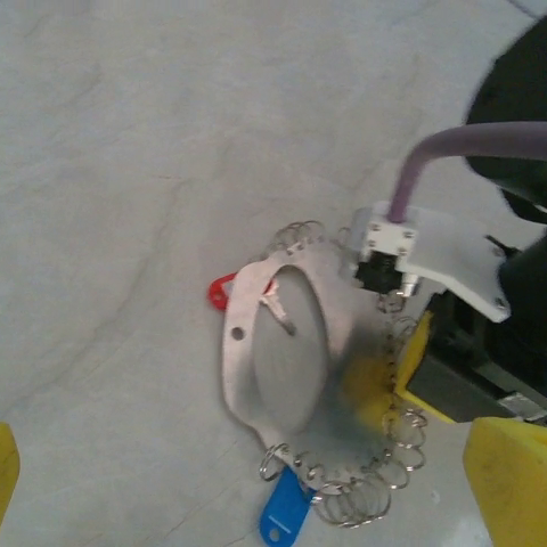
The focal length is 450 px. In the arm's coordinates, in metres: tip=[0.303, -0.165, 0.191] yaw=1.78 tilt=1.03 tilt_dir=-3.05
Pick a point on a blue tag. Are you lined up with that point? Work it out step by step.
Blue tag: pixel (286, 507)
Where the gripper would land if it went straight down: (177, 511)
Gap right in the picture ≈ 0.060 m
Gap up in the picture ≈ 0.002 m
Picture right, in the arm's axes = (cos(yaw), sin(yaw)) = (cos(1.78), sin(1.78)) = (-0.208, 0.978)
Picture up, in the arm's axes = (-sin(yaw), cos(yaw)) = (-0.978, -0.208)
Move = gap right · picture right + gap up · picture up = 0.060 · (-0.208, 0.978) + 0.002 · (-0.978, -0.208) = (-0.014, 0.058) m
New position = tip + move = (0.303, -0.165) + (-0.014, 0.058) = (0.289, -0.107) m
Distance to move = √((-0.014)² + 0.058²) = 0.060 m
Lined up (within 0.02 m)? 0.060 ≥ 0.02, so no
